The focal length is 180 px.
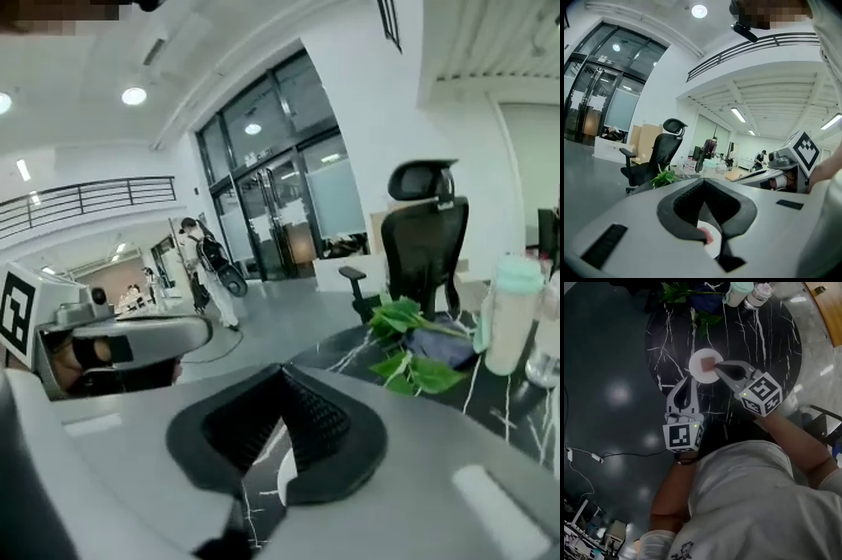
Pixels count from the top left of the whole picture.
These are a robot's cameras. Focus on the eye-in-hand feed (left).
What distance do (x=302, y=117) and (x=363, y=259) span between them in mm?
2949

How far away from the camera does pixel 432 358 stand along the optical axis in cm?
28.3

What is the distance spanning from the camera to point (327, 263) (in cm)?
269.5

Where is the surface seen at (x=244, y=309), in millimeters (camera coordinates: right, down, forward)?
(-625, 519, 3140)

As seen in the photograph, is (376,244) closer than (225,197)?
Yes

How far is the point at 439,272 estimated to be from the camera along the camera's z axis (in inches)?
28.85

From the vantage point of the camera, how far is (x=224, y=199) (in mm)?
4550

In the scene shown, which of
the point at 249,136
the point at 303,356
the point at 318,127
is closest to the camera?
the point at 303,356

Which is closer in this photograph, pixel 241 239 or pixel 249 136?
pixel 249 136

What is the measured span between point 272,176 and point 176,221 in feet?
11.67

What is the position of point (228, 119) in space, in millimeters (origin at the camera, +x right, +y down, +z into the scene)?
(-1322, -4019, 3581)

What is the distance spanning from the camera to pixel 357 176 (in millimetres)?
2409

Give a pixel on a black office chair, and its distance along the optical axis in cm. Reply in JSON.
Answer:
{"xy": [423, 250], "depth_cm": 65.4}

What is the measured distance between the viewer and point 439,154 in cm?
165.4

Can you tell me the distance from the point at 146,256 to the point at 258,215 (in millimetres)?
6504

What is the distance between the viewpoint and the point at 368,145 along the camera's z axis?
7.020 ft

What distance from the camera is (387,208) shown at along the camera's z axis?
2348 mm

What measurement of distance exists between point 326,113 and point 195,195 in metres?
3.91
